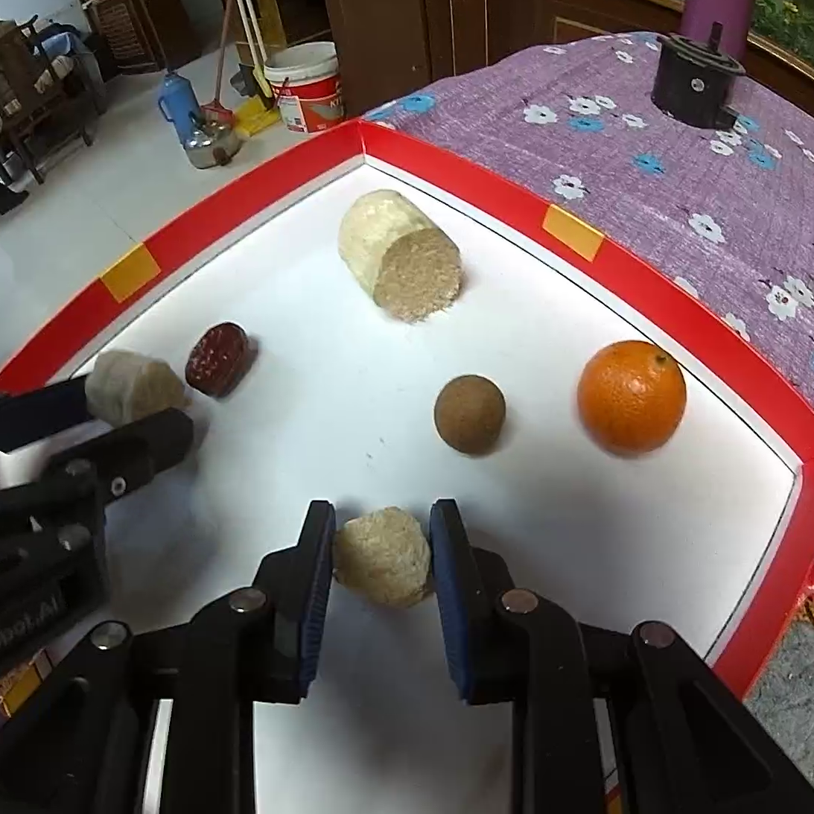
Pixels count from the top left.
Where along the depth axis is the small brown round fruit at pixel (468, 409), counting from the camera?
4.9 inches
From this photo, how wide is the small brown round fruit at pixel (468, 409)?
0.8 inches
